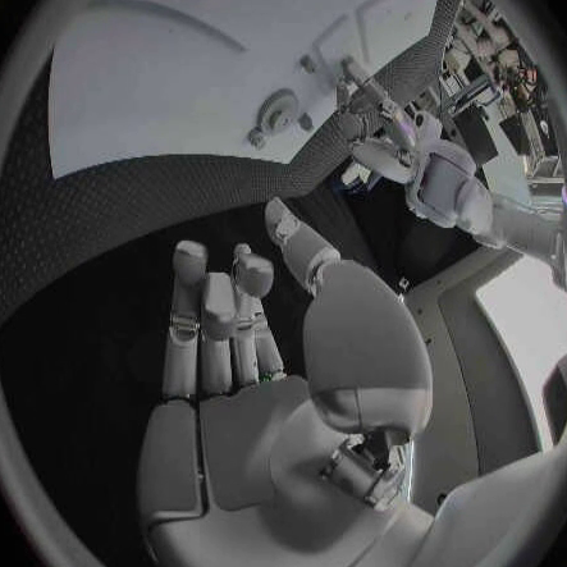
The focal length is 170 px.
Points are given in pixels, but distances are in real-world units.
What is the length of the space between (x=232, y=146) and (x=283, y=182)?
0.876ft

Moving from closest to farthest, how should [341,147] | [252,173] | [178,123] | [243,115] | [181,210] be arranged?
[178,123] → [243,115] → [181,210] → [252,173] → [341,147]

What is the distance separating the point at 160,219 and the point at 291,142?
25.2 cm

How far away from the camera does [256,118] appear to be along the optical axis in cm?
17.9

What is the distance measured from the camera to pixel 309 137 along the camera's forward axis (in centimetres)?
30.6

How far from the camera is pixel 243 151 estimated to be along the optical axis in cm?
22.4

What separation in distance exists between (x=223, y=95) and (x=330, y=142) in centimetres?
36.2

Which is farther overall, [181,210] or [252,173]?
[252,173]

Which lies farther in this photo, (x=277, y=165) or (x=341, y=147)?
(x=341, y=147)

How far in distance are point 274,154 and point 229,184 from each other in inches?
3.76

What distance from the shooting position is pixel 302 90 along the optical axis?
0.175 meters

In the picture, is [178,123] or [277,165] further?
[277,165]

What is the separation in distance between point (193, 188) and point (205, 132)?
3.38 inches

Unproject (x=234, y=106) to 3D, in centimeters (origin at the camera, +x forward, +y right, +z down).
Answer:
(14.4, -5.3, -15.3)

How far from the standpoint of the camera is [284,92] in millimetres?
158

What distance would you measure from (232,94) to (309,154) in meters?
0.297

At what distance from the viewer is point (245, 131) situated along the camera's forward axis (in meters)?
0.188

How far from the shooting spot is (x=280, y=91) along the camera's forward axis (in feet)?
0.519

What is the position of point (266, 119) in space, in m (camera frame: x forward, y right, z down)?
(0.177, -0.021, -0.163)

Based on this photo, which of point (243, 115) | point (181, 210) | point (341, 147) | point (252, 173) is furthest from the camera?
point (341, 147)

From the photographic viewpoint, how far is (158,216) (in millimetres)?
202

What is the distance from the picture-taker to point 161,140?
117 millimetres

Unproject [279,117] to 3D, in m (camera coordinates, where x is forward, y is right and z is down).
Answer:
(0.175, -0.005, -0.164)
